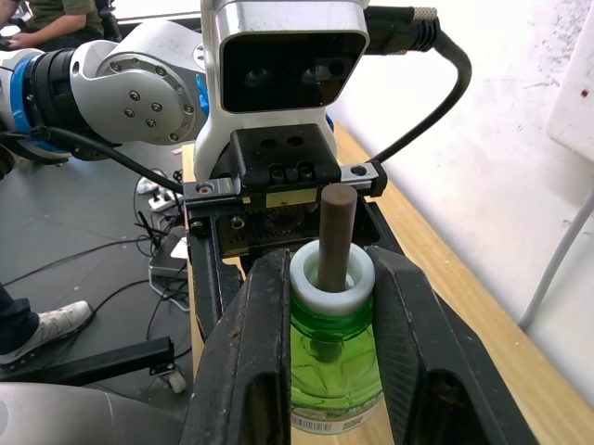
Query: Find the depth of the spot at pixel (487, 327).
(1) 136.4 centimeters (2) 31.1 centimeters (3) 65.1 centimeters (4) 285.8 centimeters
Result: (2)
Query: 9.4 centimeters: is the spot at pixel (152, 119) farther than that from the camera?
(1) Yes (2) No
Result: (1)
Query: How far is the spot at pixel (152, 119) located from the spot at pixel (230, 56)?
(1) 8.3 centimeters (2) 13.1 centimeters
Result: (2)
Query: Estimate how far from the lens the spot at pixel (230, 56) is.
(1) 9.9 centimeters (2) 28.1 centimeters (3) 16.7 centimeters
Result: (1)
